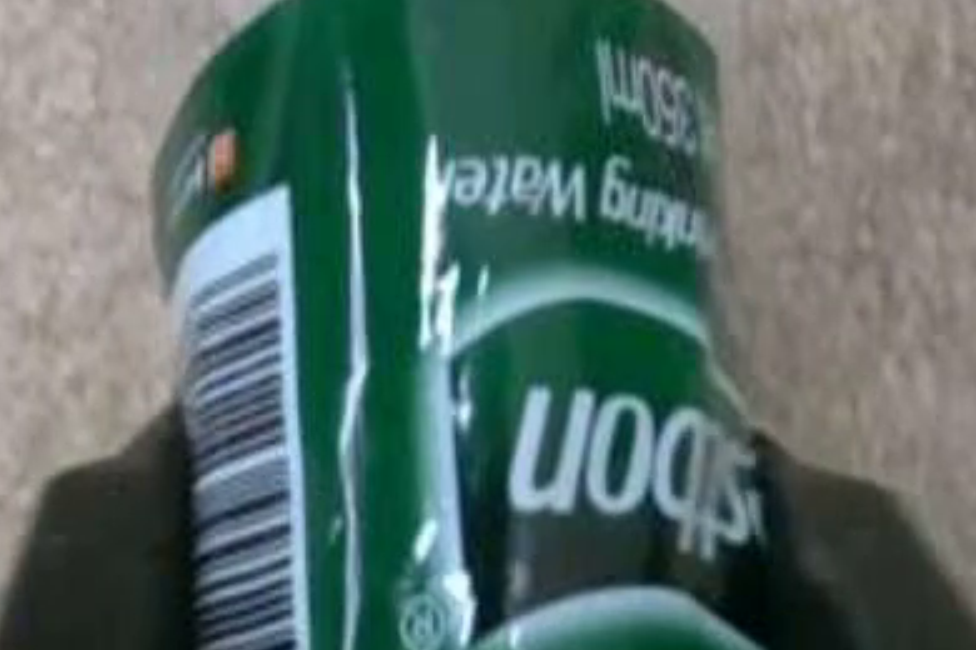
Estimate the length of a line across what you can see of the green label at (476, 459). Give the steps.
Physical span: about 4.8 cm
Edges: (195, 474), (750, 446)
Apparent span = sqrt((750 - 195)^2 + (474 - 446)^2) = 556 px
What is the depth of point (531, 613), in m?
0.09
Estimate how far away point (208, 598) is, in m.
0.10
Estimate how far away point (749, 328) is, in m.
0.14
